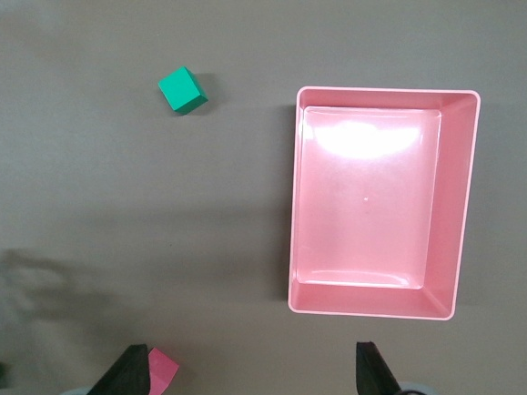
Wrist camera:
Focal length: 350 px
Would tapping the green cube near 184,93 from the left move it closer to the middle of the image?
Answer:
yes
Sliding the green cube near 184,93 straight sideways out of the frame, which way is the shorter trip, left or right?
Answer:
left
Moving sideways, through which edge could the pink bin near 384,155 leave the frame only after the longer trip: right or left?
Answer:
left
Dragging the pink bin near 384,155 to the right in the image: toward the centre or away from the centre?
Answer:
away from the centre
